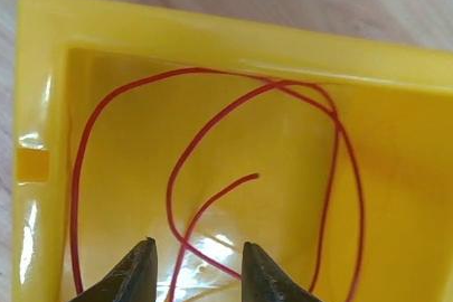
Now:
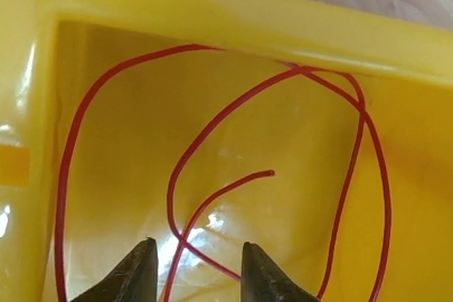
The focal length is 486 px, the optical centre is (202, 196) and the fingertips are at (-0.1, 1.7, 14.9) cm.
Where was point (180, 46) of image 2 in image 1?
[171, 71]
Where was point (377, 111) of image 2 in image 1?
[349, 119]
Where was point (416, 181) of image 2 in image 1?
[385, 179]
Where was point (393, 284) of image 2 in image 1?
[370, 273]
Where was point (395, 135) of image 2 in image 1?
[365, 140]
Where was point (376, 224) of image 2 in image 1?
[353, 220]
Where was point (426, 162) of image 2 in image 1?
[394, 162]
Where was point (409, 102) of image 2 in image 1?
[374, 109]
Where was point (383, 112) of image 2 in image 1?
[355, 120]
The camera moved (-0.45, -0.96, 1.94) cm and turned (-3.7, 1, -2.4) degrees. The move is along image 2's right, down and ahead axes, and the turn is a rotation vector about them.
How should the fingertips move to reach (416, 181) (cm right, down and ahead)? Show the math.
Same point in image 1: (385, 179)
Lens distortion: small
Corrected for the turn = (385, 179) rotated by (3.7, -1, 2.4) degrees = (377, 155)
Disparity in x = 377 - 416 = -39 px
Pixels from centre = 377 - 202 = 175 px
Depth = (focal length * move right - pixels from centre * move ahead) / disparity = (486 * (-0.45) - 175 * 1.94) / (-39) = (-218.7 - 339.5) / (-39) = -558.2 / (-39) = 14.3 cm
Right of the camera = (x - centre x) * depth / focal length = (416 - 202) * 14.3 / 486 = 6.3 cm
Down from the camera = (y - centre y) * depth / focal length = (181 - 196) * 14.3 / 486 = -0.4 cm
From the fingertips = (right, down, depth) - fingertips = (6.3, -0.4, 14.3) - (-0.1, 1.7, 14.9) = (6.4, -2.1, -0.6) cm
Would the fingertips close on that exact spot? no
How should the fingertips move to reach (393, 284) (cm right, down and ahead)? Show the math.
Same point in image 1: (370, 273)
Lens distortion: small
Corrected for the turn = (370, 273) rotated by (3.7, -1, 2.4) degrees = (357, 247)
Disparity in y = 247 - 284 = -37 px
Pixels from centre = 247 - 196 = 51 px
Depth = (focal length * move down - pixels from centre * move ahead) / disparity = (486 * (-0.96) - 51 * 1.94) / (-37) = (-466.56 - 98.94) / (-37) = -565.5 / (-37) = 15.3 cm
Right of the camera = (x - centre x) * depth / focal length = (393 - 202) * 15.3 / 486 = 6.0 cm
Down from the camera = (y - centre y) * depth / focal length = (284 - 196) * 15.3 / 486 = 2.8 cm
From the fingertips = (right, down, depth) - fingertips = (6.0, 2.8, 15.3) - (-0.1, 1.7, 14.9) = (6.1, 1.1, 0.4) cm
Would the fingertips close on that exact spot? no
